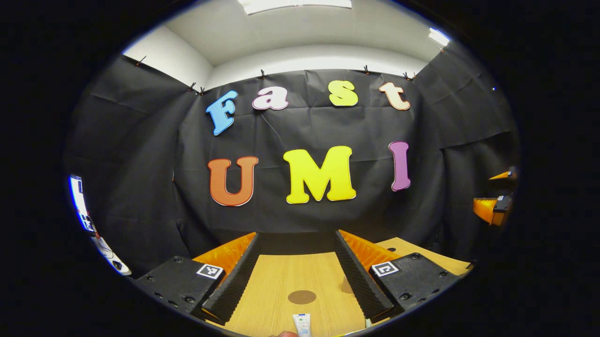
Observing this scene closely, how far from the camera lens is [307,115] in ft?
2.526

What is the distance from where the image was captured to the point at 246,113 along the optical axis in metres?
0.796

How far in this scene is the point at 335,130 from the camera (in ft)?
2.473

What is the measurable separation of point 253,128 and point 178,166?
520 millimetres

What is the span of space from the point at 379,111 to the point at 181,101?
128.8 centimetres

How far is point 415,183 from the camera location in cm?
67.4

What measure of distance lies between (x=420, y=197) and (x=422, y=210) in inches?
3.66

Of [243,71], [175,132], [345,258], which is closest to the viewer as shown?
[345,258]

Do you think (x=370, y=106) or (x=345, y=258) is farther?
(x=370, y=106)

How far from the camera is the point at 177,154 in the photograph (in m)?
0.677

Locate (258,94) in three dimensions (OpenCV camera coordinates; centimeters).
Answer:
(-25.4, -53.5, 81.1)

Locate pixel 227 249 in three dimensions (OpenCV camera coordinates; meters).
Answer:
(-0.061, 0.077, 0.099)

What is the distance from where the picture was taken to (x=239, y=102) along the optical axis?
80.8 centimetres

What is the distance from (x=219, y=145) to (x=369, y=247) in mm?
891

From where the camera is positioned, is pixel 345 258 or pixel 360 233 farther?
pixel 360 233

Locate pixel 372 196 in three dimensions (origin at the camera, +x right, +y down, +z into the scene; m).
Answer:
(0.370, 0.155, 0.681)

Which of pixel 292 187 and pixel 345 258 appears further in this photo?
pixel 292 187

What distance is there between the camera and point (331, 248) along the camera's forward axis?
0.686m

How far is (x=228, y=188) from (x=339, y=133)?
0.685 m

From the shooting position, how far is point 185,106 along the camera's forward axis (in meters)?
0.722

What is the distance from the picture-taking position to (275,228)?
70.3 cm

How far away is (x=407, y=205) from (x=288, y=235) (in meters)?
0.684

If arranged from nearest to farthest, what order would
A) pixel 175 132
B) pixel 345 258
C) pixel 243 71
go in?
pixel 345 258
pixel 175 132
pixel 243 71
